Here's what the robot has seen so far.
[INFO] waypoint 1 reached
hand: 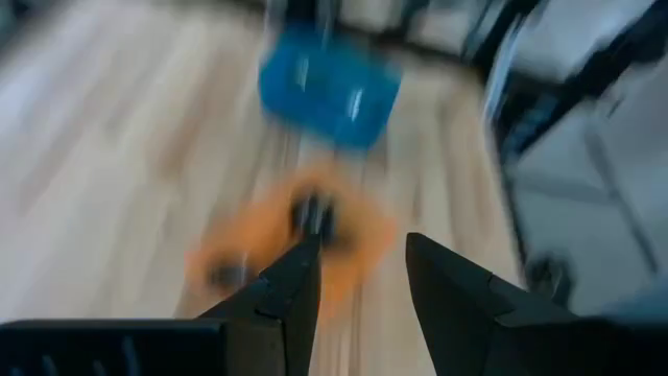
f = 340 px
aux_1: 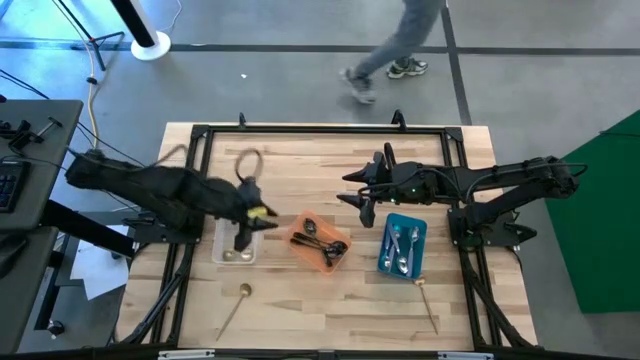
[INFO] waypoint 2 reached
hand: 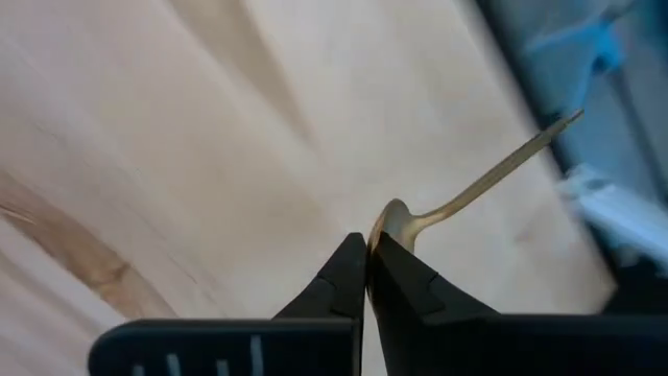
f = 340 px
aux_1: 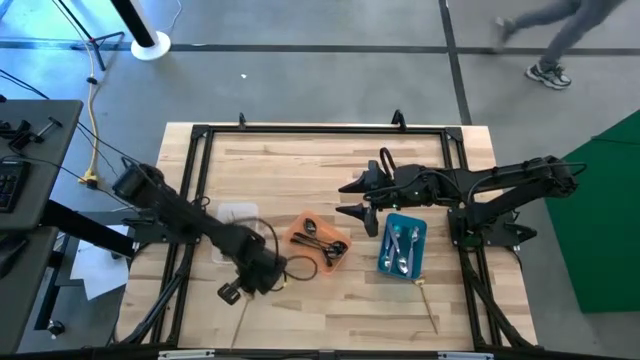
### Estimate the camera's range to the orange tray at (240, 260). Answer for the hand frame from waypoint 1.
Around 36.2 centimeters.

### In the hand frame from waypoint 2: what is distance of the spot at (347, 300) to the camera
The depth is 6.4 centimeters.

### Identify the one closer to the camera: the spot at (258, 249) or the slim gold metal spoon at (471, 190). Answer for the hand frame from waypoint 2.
The spot at (258, 249) is closest.

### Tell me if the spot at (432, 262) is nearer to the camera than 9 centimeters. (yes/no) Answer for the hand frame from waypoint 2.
no

